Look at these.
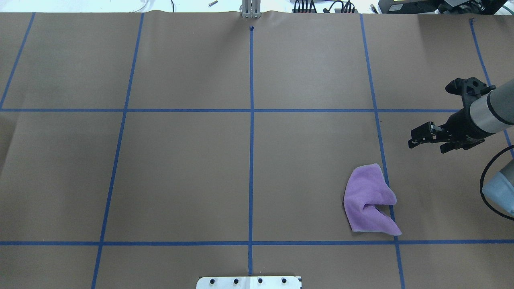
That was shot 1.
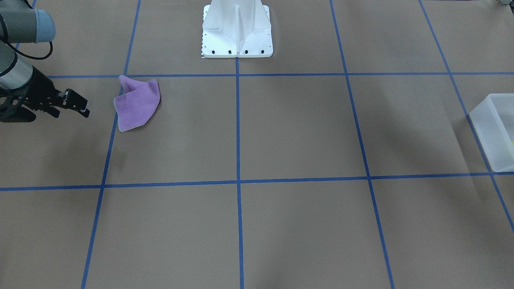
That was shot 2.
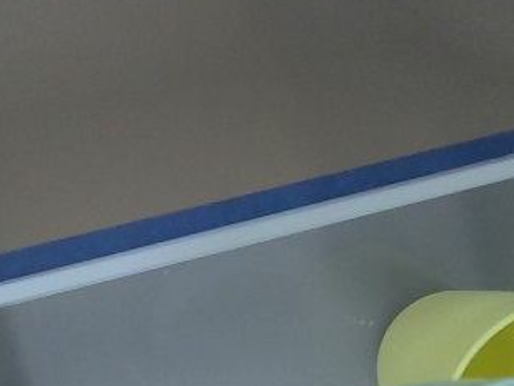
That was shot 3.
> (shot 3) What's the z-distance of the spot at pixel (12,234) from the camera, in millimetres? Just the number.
268
